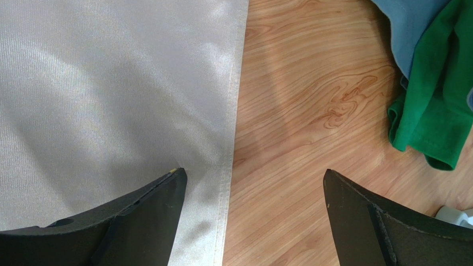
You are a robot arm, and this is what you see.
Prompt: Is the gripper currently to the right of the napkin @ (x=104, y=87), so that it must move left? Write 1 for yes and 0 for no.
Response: 1

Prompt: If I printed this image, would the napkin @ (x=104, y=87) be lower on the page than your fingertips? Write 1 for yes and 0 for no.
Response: 0.

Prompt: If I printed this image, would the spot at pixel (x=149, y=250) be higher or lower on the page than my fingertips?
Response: Lower.

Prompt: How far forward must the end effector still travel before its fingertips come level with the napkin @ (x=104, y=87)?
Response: Approximately 19 mm.

